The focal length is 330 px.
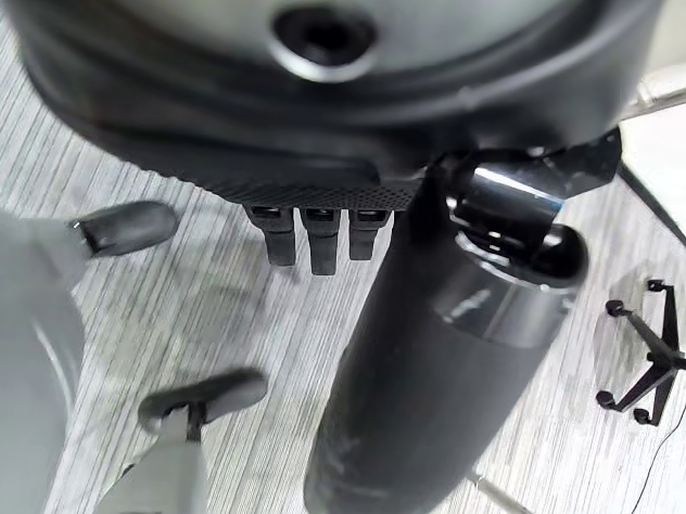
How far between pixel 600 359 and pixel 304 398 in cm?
94.2

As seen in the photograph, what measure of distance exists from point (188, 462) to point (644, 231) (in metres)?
1.342

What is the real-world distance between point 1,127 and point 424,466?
620mm

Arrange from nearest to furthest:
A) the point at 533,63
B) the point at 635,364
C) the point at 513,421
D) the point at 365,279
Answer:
the point at 533,63
the point at 365,279
the point at 513,421
the point at 635,364

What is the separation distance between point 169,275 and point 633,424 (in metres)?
1.490

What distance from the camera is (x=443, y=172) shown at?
6.2cm

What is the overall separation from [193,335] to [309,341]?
0.628 feet

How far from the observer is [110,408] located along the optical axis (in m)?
0.497

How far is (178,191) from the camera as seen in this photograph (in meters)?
0.515

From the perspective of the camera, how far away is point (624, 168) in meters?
0.948

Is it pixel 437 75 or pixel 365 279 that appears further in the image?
pixel 365 279

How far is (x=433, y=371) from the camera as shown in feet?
0.211

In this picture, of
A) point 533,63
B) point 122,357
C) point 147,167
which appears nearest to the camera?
point 533,63

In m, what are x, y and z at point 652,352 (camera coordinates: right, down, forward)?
(0.901, 0.279, 0.904)

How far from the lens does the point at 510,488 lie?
2.698 feet

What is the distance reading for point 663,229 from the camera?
1.063 metres

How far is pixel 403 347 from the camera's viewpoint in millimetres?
67

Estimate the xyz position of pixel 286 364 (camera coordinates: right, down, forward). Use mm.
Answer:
(-101, 193, 586)

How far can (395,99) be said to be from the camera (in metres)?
0.052

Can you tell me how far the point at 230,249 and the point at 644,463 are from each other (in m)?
1.614

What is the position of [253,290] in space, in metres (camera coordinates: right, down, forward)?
(-0.150, 0.056, 0.559)

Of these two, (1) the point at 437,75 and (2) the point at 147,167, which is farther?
(2) the point at 147,167
